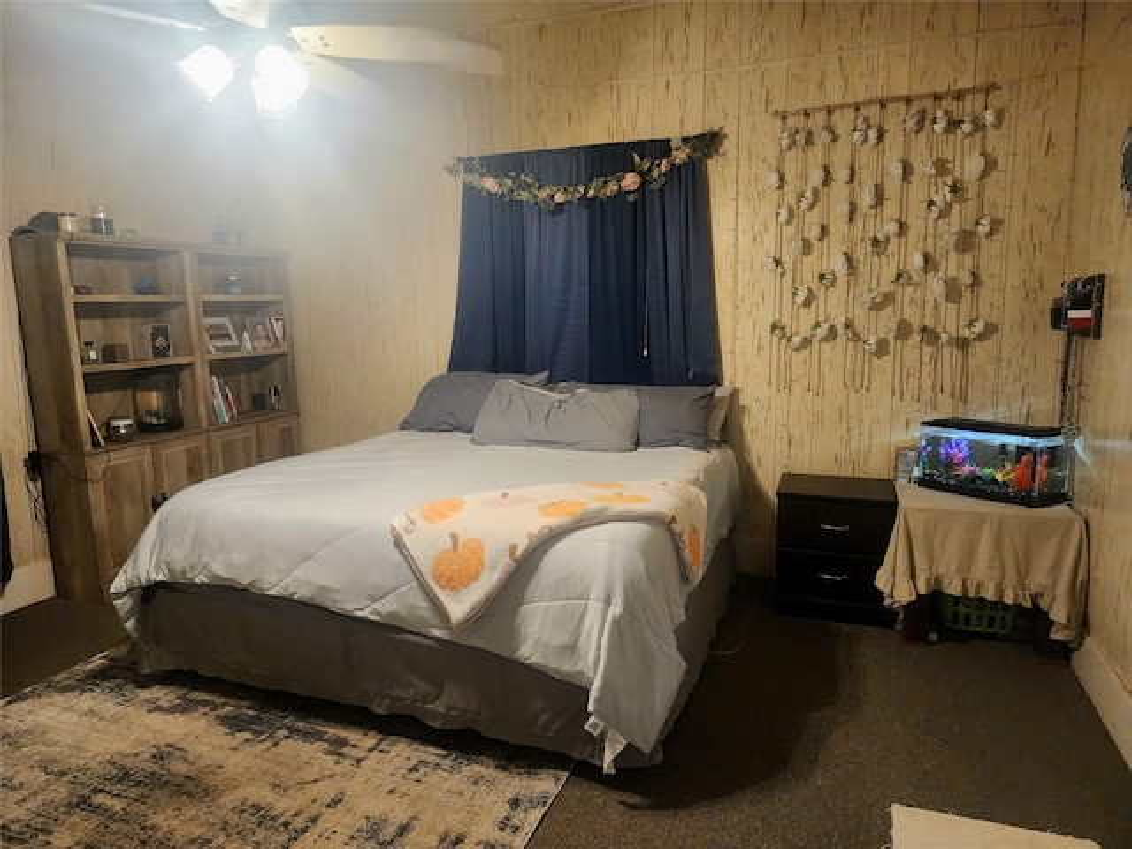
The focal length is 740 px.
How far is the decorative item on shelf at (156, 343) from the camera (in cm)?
365.4
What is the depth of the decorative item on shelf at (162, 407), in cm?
376.8
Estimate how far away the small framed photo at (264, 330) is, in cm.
432.4
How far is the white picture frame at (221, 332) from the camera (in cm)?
410.2
